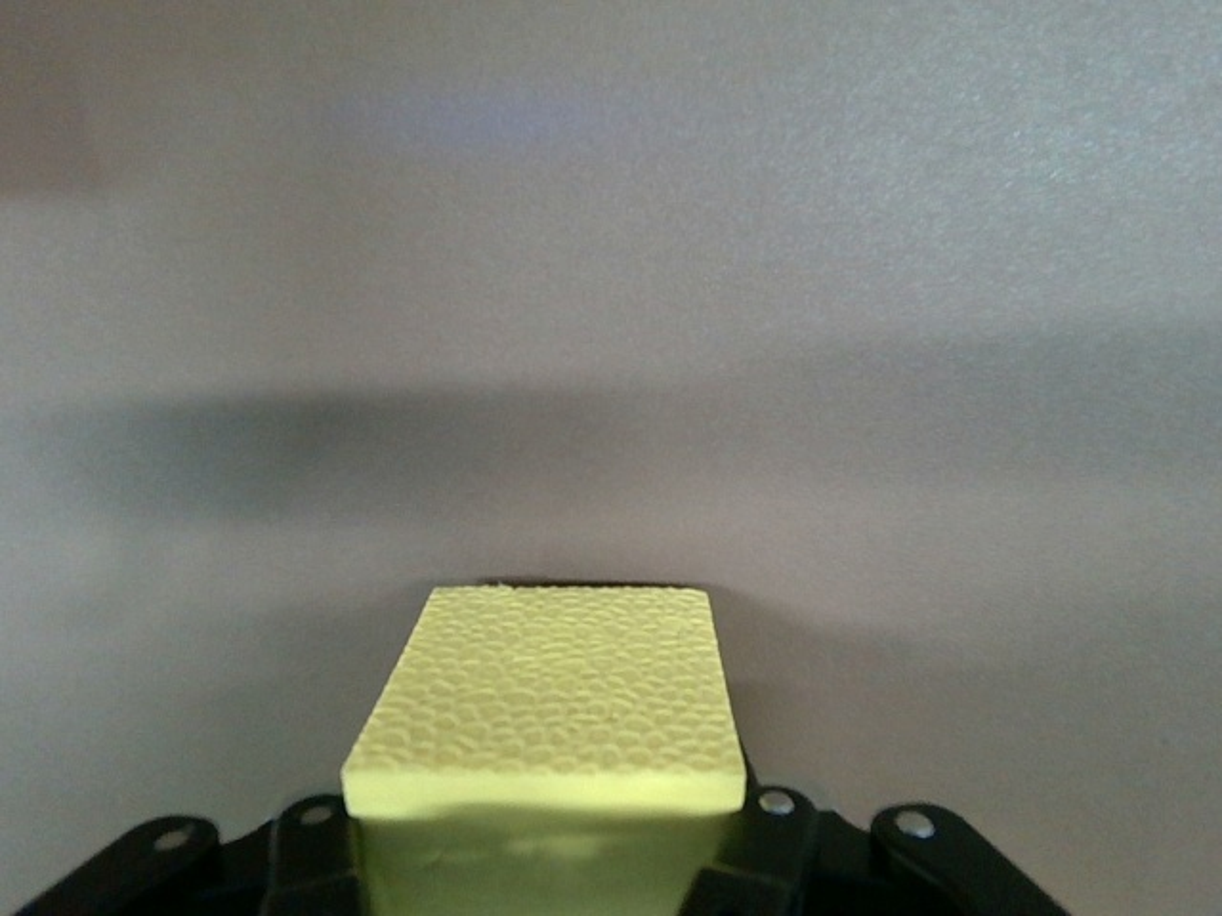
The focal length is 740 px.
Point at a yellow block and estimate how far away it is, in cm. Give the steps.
Position in the image: (545, 764)
Edge pixels: (354, 750), (739, 750)
Size in pixels = 739 - 354 = 385 px
True size ≈ 5.8 cm
Depth = focal length * true size / size in pixels = 740 * 5.8 / 385 = 11.1 cm
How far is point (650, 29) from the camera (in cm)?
14.5
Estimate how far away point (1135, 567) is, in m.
0.156
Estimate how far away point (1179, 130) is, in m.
0.138
